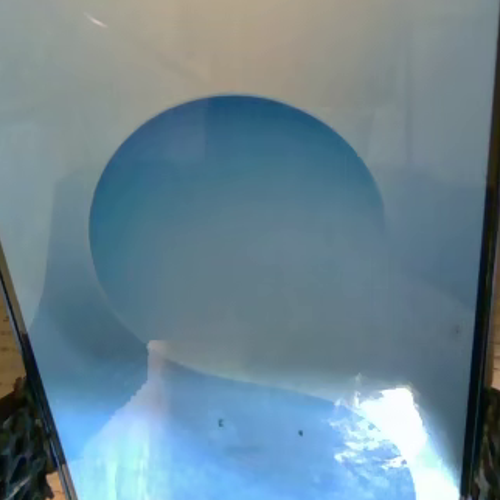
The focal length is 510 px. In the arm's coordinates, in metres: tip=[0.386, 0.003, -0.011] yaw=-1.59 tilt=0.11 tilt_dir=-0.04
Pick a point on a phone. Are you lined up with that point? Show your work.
Phone: at (229, 115)
Spot straight below the gripper: (256, 416)
Gap right in the image ≈ -0.004 m
Gap up in the image ≈ 0.056 m
Image right, in the arm's axes = (cos(yaw), sin(yaw)) = (cos(-1.59), sin(-1.59)) = (-0.019, -1.000)
Image up, in the arm's axes = (-sin(yaw), cos(yaw)) = (1.000, -0.019)
Move = gap right × image right + gap up × image up = -0.004 × (-0.019, -1.000) + 0.056 × (1.000, -0.019) = (0.056, 0.003) m
Target = tip + move = (0.386, 0.003) + (0.056, 0.003) = (0.442, 0.006) m
Distance to move = √(0.056² + 0.003²) = 0.056 m
Lined up (within 0.02 m)? 0.056 ≥ 0.02, so no
